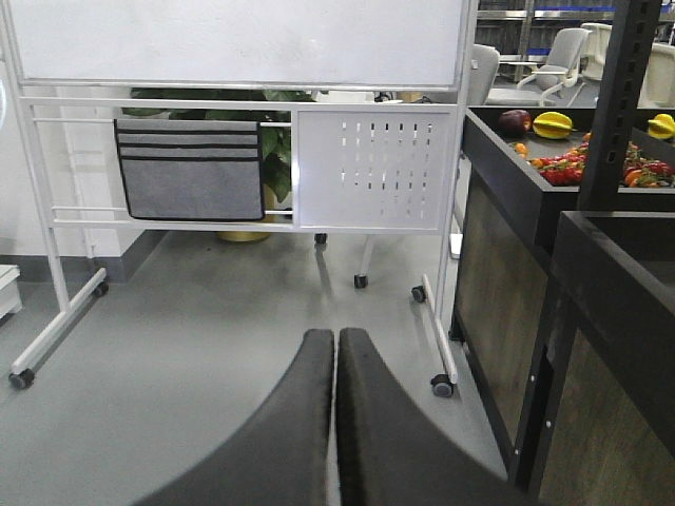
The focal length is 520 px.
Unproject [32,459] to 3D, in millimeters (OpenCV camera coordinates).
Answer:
(-725, 532, 1258)

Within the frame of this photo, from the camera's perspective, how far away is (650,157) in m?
1.222

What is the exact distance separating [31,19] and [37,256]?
997 mm

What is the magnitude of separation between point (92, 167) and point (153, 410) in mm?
915

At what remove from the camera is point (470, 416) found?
55.56 inches

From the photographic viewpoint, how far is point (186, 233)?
2491 millimetres

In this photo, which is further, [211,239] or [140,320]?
[211,239]

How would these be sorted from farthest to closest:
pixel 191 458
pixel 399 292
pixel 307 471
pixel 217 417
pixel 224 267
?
1. pixel 224 267
2. pixel 399 292
3. pixel 217 417
4. pixel 191 458
5. pixel 307 471

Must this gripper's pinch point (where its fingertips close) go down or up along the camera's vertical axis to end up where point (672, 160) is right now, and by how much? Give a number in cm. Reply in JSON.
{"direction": "up", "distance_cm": 20.2}

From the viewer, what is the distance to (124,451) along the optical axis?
128.2 cm

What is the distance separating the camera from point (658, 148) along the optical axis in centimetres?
123.6

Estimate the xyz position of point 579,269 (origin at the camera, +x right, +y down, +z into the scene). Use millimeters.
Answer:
(343, 46, 740)

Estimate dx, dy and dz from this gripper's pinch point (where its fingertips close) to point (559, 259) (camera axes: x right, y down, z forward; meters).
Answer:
(0.339, 0.005, 0.675)

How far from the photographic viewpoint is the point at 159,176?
148.4cm

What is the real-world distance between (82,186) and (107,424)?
901mm

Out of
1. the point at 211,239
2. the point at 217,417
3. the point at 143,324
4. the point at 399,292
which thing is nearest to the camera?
the point at 217,417

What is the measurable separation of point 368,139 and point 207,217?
0.522 metres

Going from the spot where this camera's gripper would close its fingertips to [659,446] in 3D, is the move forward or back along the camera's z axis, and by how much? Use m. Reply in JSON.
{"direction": "forward", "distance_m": 0.533}

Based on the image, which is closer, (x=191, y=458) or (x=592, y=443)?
(x=592, y=443)

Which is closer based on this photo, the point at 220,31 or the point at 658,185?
the point at 658,185

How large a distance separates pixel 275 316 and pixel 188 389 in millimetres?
439

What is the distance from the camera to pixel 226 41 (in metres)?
1.345

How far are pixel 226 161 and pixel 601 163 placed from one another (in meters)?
0.978

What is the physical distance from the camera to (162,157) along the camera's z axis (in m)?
1.459

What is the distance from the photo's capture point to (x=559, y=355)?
87.7 centimetres

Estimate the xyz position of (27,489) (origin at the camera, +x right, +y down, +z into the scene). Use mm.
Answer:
(-690, 569, 1179)

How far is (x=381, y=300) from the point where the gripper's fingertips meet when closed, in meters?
1.825
